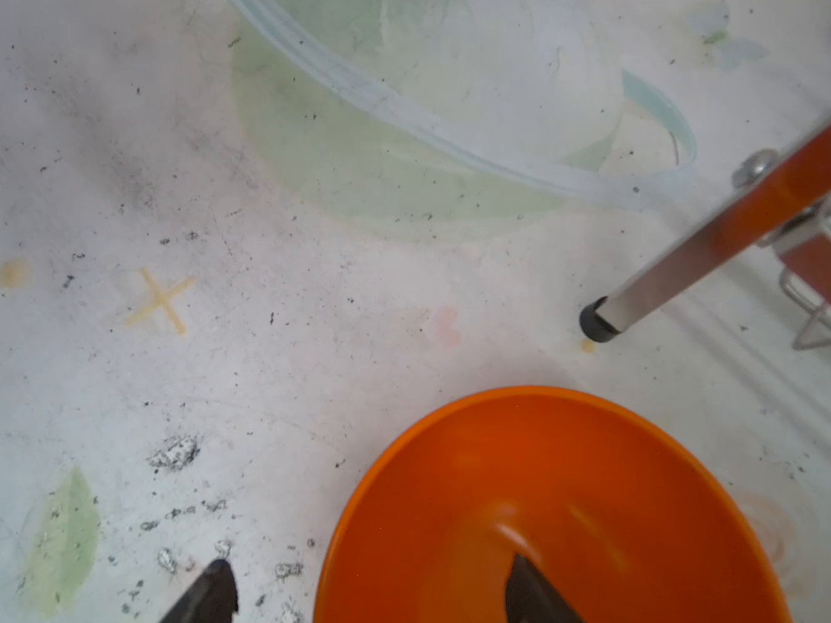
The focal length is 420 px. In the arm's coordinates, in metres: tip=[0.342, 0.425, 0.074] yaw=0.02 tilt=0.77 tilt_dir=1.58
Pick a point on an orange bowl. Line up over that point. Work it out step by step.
Orange bowl: at (559, 497)
Where the gripper would land: (363, 570)
Error right in the image ~ 0.061 m
Error up in the image ~ 0.015 m
Image right, in the arm's axes = (cos(yaw), sin(yaw)) = (cos(0.02), sin(0.02)) = (1.000, 0.020)
Image up, in the arm's axes = (-sin(yaw), cos(yaw)) = (-0.020, 1.000)
Move = error right * image right + error up * image up = 0.061 * (1.000, 0.020) + 0.015 * (-0.020, 1.000) = (0.061, 0.016) m
Goal = tip + move = (0.342, 0.425) + (0.061, 0.016) = (0.403, 0.441) m
Length of the move = sqrt(0.061**2 + 0.016**2) = 0.063 m
Lined up before moving (within 0.02 m)? 0.063 >= 0.02, so no
